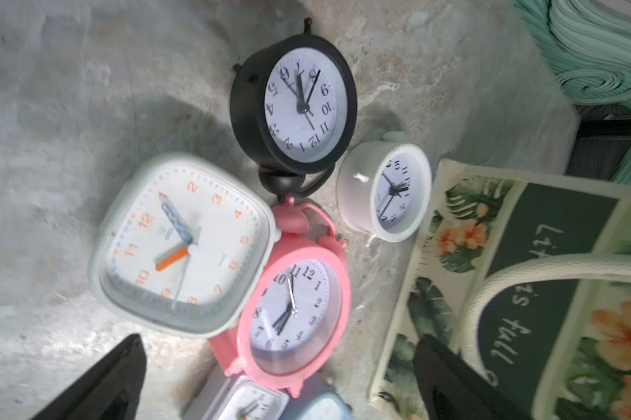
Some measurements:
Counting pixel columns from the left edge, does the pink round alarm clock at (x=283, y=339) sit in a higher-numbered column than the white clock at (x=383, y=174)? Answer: no
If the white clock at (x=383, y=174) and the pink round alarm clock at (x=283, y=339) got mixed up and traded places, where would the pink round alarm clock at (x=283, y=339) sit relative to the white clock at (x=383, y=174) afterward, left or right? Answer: right
